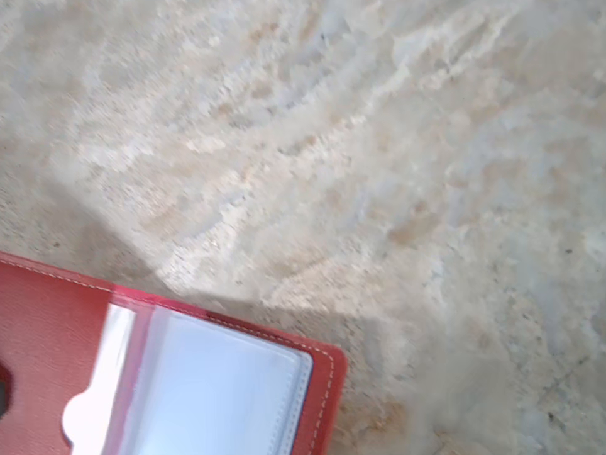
Tell me the distance from the camera to the point at (22,202). Give it in inches. A rough figure will do. Don't use digits. -> eight inches
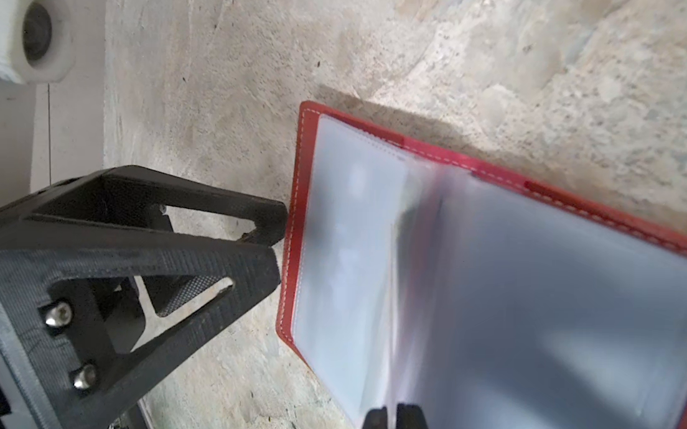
Tell me the distance from the camera to the point at (330,136). Give it in inches. A rough figure will do. Don't use digits. -> six inches
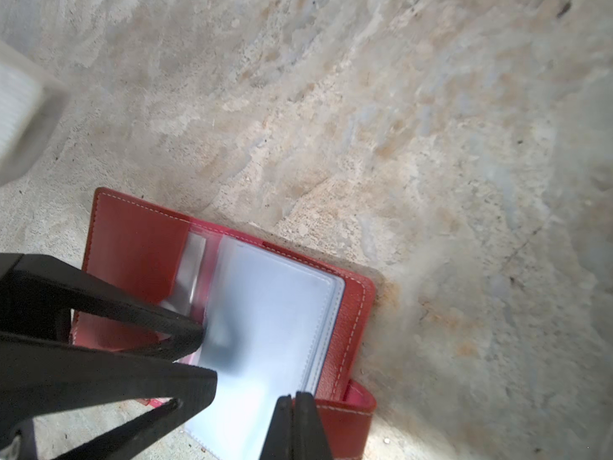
Tell me the distance from the camera to the point at (226,49). Give it in inches. A rough figure will do. Don't use digits. -> seven inches
